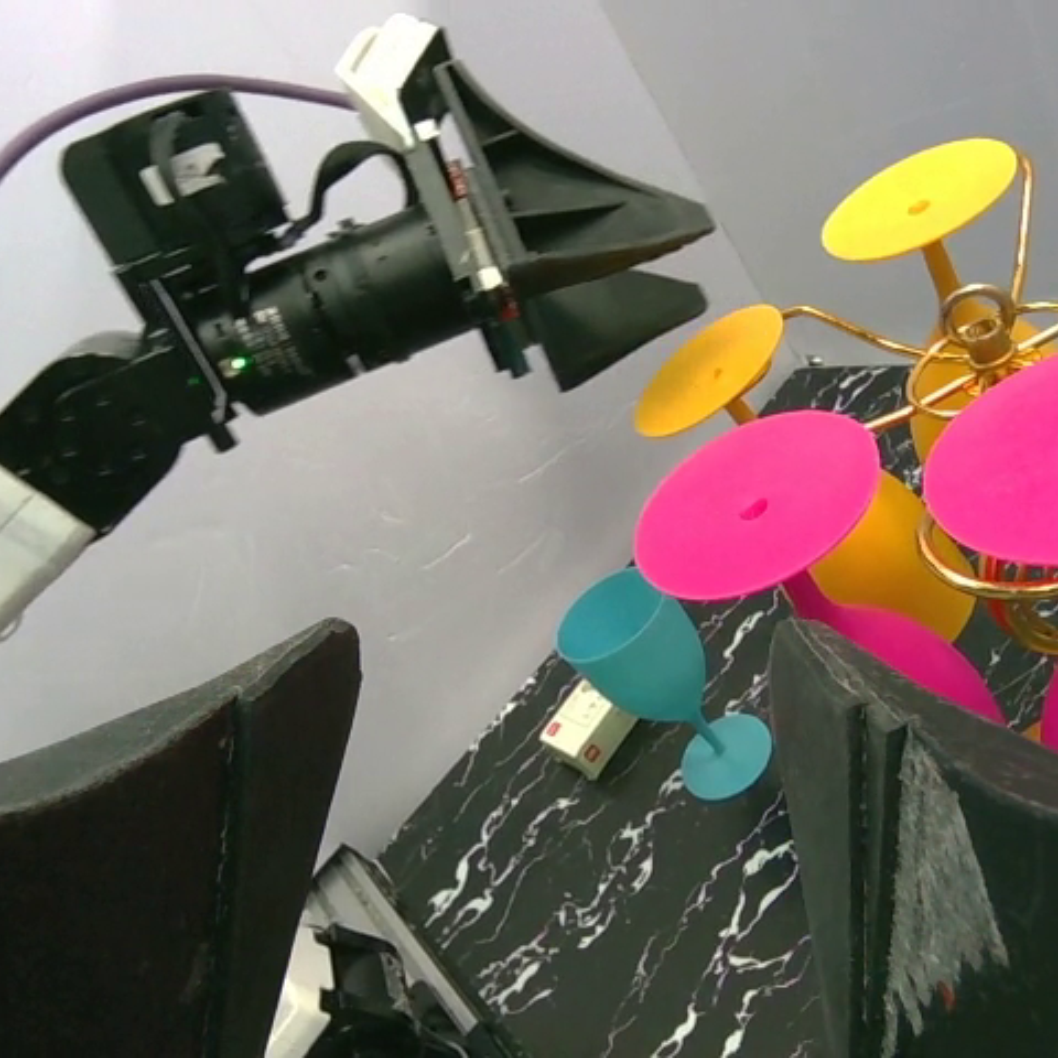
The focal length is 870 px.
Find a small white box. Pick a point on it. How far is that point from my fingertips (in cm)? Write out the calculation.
Where the fingertips would meet: pixel (562, 635), depth ≈ 14.9 cm
Small white box: pixel (587, 728), depth ≈ 70.6 cm
Ahead = object depth - fingertip depth = 70.6 - 14.9 = 55.7 cm
Right of the fingertips ≈ -1.0 cm
Down from the fingertips ≈ 13.9 cm
Straight-line distance = √(ahead² + right² + down²) = √(55.7² + (-1.0)² + 13.9²) = 57.4 cm
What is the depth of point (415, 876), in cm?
74.6
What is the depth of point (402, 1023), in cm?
49.1
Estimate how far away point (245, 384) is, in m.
0.341
